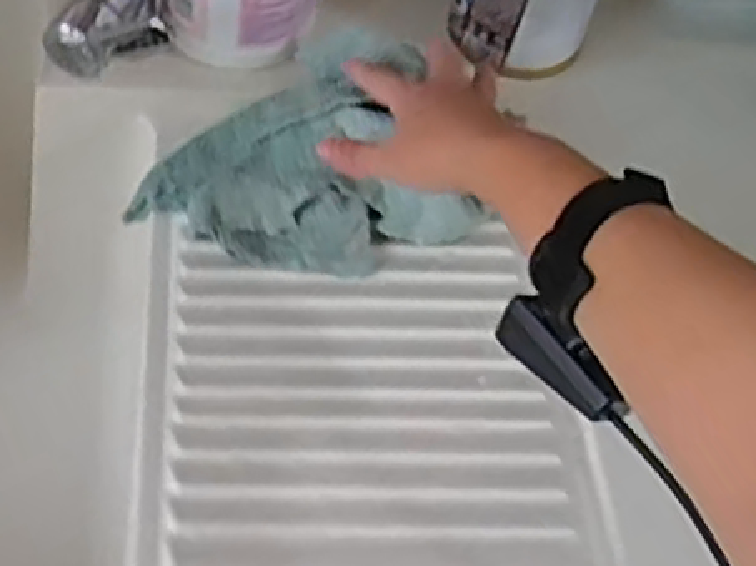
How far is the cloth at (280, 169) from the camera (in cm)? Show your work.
Edges: (138, 190), (424, 74)
Actual size ≈ 19.5 cm
Apparent size = √((424 - 138)² + (190 - 74)²) = 309 px
Focal length ≈ 1000 px
Depth = focal length · actual size / apparent size = 1000 · 19.5 / 309 = 63.1 cm
